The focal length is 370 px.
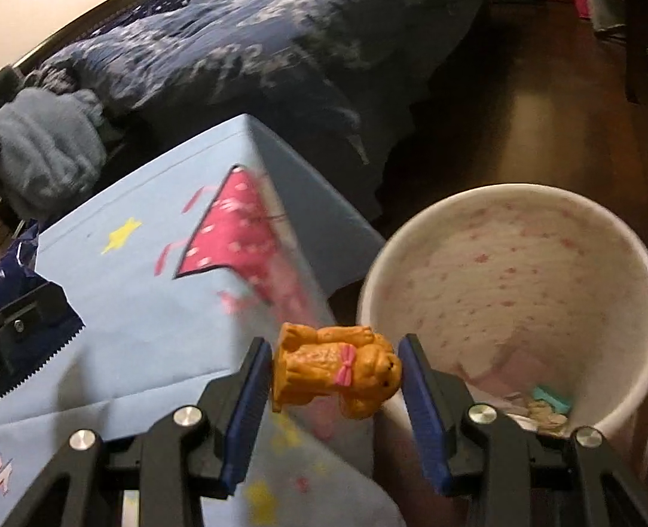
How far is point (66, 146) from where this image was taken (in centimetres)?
67.8

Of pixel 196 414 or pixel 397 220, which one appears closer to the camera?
pixel 196 414

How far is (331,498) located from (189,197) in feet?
0.829

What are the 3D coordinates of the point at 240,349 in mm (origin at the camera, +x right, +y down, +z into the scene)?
(-41, 42, 173)

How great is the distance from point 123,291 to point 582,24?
233.6cm

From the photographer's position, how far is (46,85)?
714 millimetres

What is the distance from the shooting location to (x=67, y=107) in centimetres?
69.5

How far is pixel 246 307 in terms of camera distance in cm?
19.6

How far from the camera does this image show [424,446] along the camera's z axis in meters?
0.078

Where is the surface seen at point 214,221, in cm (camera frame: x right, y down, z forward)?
(-7.7, -2.9, 24.7)

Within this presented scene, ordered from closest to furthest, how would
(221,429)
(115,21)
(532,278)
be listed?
(221,429), (532,278), (115,21)

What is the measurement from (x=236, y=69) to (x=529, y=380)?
0.617 m

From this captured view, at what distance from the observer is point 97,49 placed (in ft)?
2.343

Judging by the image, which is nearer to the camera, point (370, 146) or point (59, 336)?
point (59, 336)

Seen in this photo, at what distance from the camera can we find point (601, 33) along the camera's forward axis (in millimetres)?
1147

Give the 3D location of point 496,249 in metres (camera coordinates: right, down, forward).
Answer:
(0.161, -0.012, 0.318)

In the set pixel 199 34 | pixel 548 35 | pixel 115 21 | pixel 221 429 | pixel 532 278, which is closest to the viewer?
pixel 221 429

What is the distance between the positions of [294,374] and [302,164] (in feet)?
1.275

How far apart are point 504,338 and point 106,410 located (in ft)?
1.378

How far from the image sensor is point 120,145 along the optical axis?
832mm

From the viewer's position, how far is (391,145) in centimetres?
82.3

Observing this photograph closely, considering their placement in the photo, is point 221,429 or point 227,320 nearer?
point 221,429

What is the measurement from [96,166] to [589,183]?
1.219 m
